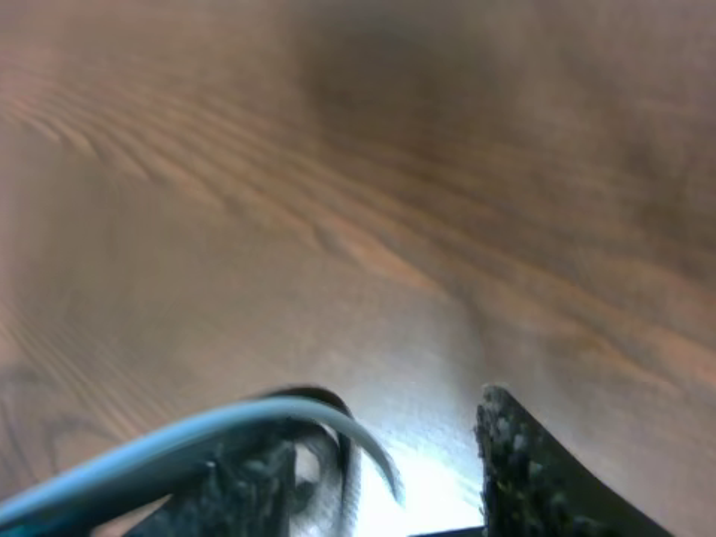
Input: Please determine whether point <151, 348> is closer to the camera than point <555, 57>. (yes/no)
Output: no
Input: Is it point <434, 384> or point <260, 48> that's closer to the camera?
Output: point <434, 384>
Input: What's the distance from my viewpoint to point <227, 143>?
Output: 35.1 cm
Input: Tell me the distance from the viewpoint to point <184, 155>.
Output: 37.1 cm
